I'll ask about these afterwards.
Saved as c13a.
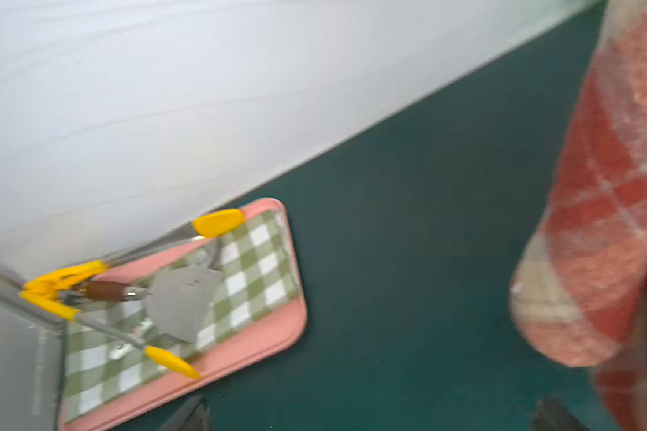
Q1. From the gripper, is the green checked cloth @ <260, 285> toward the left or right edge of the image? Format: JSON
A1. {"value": "left"}

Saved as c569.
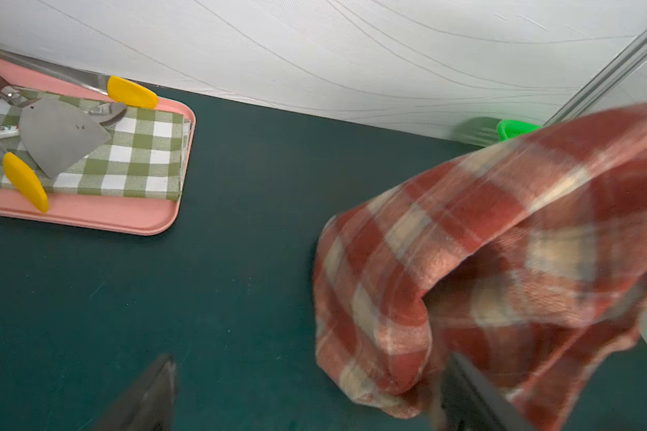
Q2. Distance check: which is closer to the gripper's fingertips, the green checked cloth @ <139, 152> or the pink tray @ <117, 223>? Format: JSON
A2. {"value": "pink tray"}

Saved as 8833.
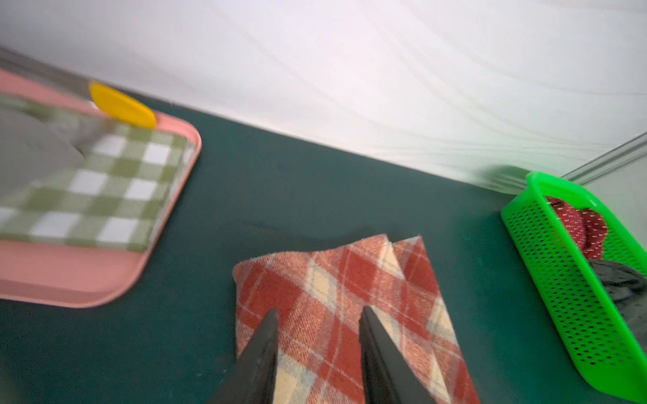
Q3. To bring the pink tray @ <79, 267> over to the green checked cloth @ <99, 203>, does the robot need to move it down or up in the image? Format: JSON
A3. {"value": "up"}

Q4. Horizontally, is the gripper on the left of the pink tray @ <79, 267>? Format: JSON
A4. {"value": false}

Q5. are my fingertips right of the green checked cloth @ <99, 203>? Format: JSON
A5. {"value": true}

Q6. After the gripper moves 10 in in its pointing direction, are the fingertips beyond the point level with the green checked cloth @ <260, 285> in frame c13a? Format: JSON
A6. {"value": false}

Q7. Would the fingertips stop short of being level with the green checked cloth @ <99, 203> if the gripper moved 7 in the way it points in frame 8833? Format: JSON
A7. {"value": false}

